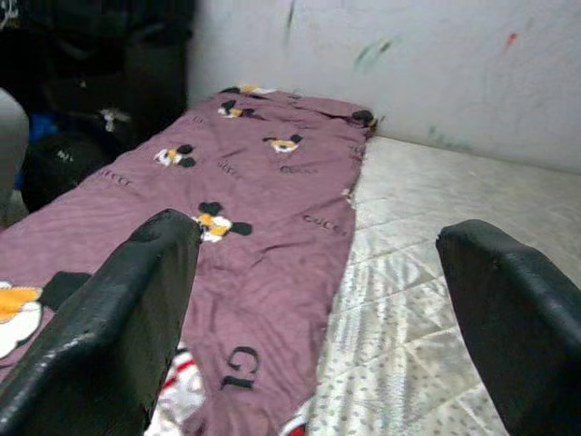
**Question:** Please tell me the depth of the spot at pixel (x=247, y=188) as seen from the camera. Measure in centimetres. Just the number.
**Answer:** 88.7

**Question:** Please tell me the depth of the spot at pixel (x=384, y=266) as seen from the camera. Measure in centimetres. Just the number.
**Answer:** 72.6

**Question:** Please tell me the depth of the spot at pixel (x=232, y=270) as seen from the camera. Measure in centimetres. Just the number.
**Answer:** 64.2

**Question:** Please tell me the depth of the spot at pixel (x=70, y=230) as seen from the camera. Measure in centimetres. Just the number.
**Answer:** 68.3

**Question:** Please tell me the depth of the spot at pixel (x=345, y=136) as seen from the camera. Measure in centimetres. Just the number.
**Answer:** 120.7

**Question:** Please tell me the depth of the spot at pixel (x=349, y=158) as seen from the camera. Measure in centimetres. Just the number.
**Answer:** 108.1

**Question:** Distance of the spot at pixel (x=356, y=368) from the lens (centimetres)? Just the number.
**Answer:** 52.5

